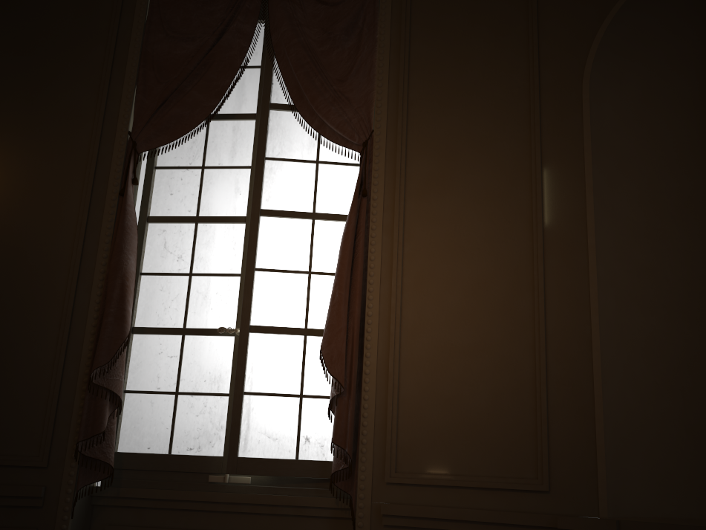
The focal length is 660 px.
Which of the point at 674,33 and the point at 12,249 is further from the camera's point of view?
the point at 12,249

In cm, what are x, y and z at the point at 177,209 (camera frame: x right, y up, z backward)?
(-97, 30, -367)

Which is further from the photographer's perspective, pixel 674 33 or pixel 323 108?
pixel 323 108

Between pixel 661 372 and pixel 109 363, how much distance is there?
8.07ft

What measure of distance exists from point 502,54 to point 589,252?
3.63 feet

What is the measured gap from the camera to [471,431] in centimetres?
272

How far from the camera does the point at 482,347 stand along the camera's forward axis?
9.21 ft

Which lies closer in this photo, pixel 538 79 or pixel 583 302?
pixel 583 302

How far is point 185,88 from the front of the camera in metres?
3.60

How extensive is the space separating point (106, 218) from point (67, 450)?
114 centimetres

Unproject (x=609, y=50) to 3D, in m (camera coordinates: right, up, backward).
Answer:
(1.15, 0.96, -2.96)

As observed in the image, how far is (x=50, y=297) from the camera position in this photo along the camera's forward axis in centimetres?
325

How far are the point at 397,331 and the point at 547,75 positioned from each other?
1.35 metres

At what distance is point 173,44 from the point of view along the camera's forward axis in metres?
3.66

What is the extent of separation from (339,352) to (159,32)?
209 centimetres

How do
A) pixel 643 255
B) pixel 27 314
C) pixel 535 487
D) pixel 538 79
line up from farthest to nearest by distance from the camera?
pixel 27 314
pixel 538 79
pixel 643 255
pixel 535 487

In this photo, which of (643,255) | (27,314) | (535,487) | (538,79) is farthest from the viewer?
(27,314)

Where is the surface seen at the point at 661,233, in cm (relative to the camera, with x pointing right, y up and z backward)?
(135, 14, -285)

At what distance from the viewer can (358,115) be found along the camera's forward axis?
11.3 ft

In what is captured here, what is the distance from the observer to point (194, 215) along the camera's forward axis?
365 cm

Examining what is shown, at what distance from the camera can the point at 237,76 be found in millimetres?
3657

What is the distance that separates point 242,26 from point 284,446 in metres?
2.27

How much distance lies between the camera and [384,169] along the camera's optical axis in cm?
327
